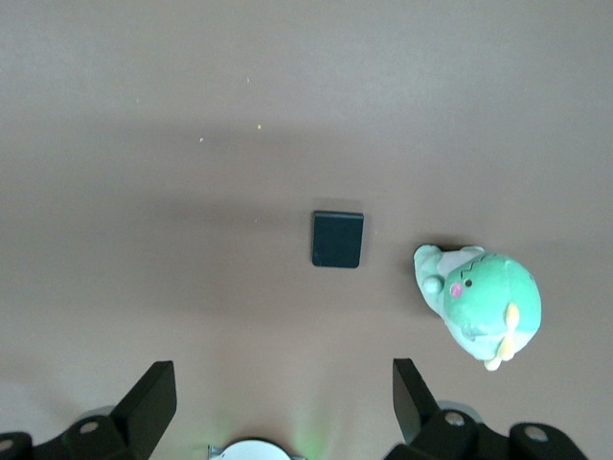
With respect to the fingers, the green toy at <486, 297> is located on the right.
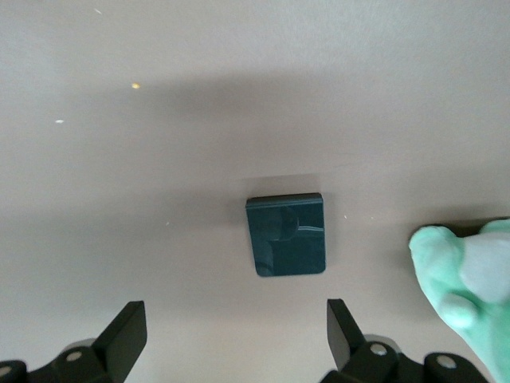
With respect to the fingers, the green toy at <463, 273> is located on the right.
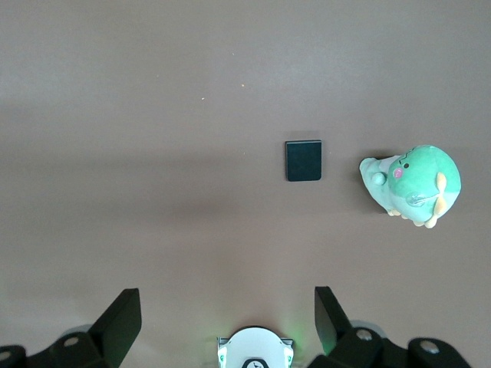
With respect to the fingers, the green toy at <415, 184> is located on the right.
